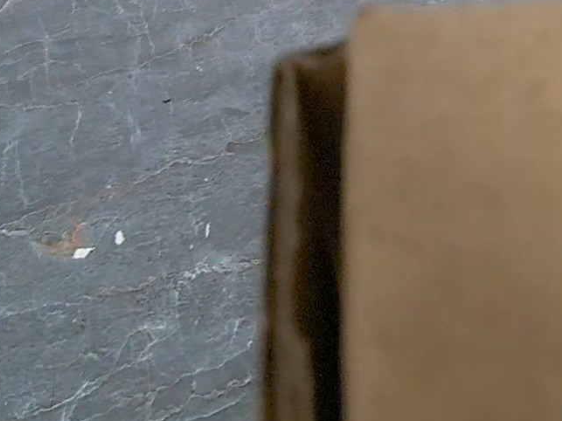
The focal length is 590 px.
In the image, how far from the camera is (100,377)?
209mm

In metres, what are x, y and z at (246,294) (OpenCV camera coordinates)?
(-0.011, 0.028, 0.212)

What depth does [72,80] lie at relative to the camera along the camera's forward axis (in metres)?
0.274

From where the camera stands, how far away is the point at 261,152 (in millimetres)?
238

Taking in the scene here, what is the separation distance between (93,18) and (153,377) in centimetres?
16.7

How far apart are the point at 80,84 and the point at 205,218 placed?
0.091 metres

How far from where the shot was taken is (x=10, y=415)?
0.210 m

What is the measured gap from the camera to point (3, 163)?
0.852 ft

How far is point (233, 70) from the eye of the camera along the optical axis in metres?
0.260

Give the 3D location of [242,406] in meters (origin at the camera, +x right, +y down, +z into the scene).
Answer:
(-0.011, 0.059, 0.195)

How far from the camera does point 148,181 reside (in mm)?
242

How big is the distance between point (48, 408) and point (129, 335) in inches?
1.27

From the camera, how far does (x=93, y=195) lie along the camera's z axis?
24.4cm

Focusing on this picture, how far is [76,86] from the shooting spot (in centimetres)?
27.2

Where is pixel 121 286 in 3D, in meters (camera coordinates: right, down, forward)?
(-0.056, 0.025, 0.224)
